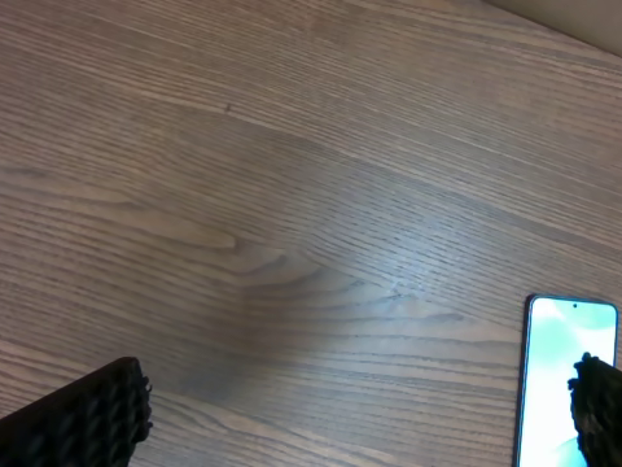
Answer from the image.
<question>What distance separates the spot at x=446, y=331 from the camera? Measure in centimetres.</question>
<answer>I'd estimate 32.3 cm.</answer>
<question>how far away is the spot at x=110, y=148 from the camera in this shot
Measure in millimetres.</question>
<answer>I'd say 331 mm.</answer>
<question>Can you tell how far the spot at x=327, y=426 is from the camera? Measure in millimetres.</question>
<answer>317 mm from the camera.</answer>
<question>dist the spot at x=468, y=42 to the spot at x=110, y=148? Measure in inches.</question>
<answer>It's about 11.7 in.</answer>
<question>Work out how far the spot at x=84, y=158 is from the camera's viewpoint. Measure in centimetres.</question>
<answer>The depth is 33.0 cm.</answer>
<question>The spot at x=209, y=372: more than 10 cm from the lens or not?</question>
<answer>Yes.</answer>
